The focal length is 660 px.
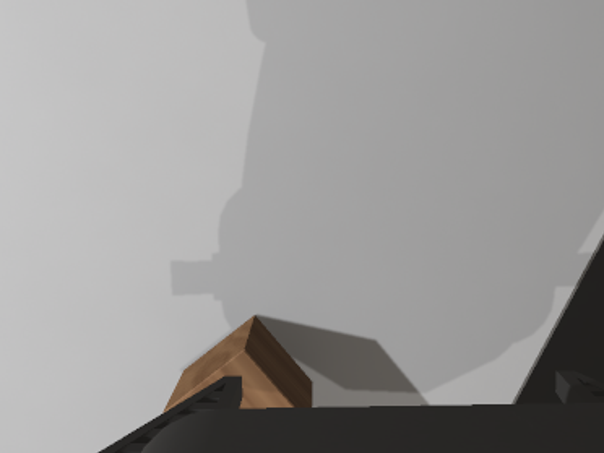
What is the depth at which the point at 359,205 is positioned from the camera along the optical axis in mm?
213

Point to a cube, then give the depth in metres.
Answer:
(257, 366), 0.192 metres

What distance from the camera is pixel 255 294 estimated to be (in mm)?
220

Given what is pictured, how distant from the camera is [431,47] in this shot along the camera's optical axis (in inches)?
7.98

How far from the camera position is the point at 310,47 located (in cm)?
20.4

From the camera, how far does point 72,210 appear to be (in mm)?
216

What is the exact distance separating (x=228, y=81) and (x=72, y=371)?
11.0cm

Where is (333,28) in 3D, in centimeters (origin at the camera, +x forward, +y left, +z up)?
(20.2, -1.0, 6.2)

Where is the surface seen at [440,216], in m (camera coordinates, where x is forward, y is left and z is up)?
(0.213, -0.045, 0.003)

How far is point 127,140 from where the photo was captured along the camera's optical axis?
211 mm

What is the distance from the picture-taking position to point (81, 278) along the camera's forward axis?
22.1 centimetres

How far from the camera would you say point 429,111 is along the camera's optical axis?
206mm
